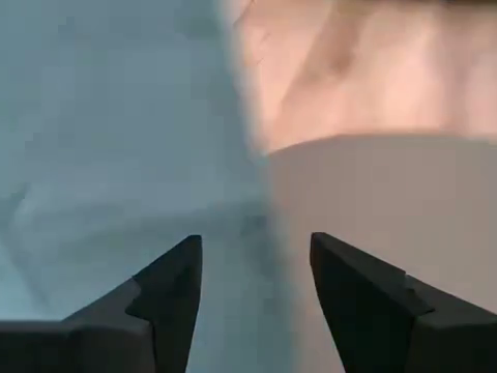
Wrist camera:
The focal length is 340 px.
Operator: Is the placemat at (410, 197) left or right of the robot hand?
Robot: Easy: right.
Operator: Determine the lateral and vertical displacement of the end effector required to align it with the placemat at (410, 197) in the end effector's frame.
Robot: Shift 10.6 cm to the right and 2.1 cm down.
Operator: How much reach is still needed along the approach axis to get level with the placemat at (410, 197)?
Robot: 10.0 cm in the pointing direction.
